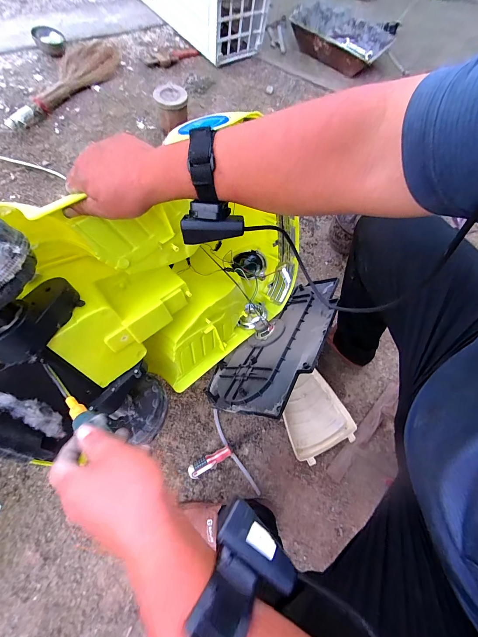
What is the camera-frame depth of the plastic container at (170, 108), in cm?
107.5
